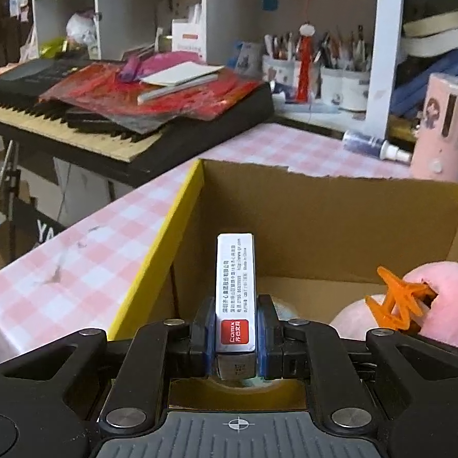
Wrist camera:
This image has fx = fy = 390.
Turning the camera which way, left or right, would fail to move the pink checked cloth at pixel 115,238 toward the centre of the frame?
Answer: Right.
One statement says the keyboard at pixel 51,128 is right of the image centre; another says it is left. Which should be accepted, the second or the first?
Answer: The second.
If you cut the photo in half but wanted to keep the part of the box at pixel 322,217, which half would you keep, left or right?
Answer: Right.
